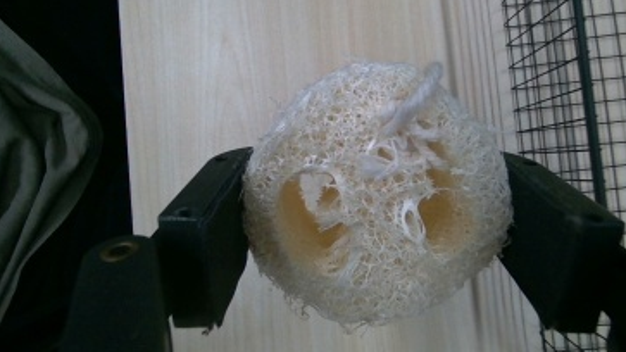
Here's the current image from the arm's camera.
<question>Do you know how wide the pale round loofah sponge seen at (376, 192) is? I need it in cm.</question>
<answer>Just about 5.1 cm.</answer>
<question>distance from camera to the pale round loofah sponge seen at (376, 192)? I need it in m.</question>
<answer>0.070 m or so.</answer>
